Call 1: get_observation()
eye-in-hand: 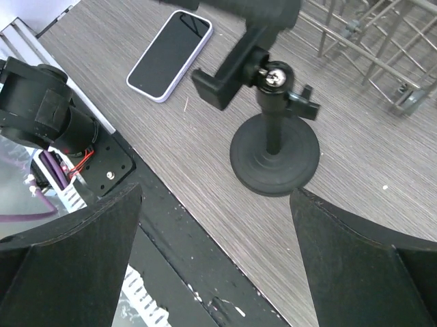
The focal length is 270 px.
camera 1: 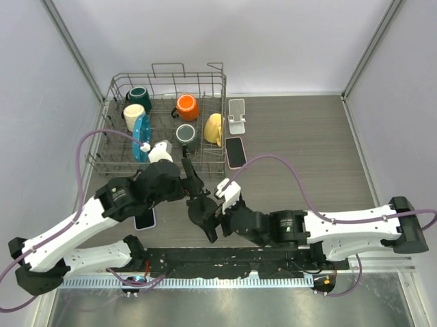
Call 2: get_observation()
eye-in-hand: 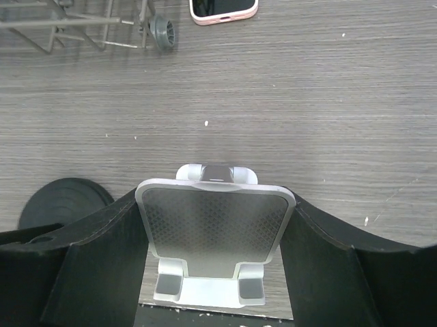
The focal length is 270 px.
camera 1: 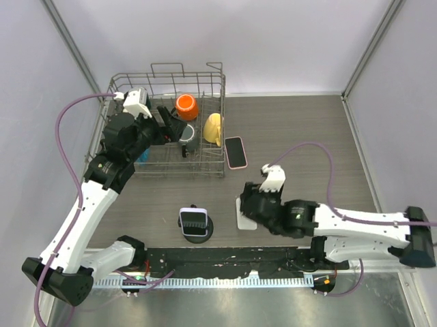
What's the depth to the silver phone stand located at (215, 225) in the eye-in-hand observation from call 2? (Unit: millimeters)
121 mm.
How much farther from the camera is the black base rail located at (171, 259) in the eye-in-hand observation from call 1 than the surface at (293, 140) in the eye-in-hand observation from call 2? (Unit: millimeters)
64 mm.
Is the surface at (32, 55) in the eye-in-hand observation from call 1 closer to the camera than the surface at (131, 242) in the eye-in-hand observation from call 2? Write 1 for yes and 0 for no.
0
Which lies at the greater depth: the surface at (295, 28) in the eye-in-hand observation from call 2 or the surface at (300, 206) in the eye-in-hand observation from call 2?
The surface at (295, 28) in the eye-in-hand observation from call 2.
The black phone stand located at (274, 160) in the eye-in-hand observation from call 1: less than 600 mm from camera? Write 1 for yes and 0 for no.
1
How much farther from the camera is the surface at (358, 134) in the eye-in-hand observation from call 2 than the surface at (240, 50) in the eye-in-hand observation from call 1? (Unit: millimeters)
91 mm.
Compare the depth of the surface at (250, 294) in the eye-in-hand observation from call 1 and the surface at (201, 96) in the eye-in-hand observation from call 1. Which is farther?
The surface at (250, 294) in the eye-in-hand observation from call 1.
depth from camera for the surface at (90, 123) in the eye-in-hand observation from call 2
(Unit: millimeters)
304 mm.
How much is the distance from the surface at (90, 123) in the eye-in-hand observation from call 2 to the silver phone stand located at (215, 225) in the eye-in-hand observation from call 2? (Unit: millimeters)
245 mm.
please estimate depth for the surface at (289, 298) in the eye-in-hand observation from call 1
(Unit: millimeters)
299 mm.
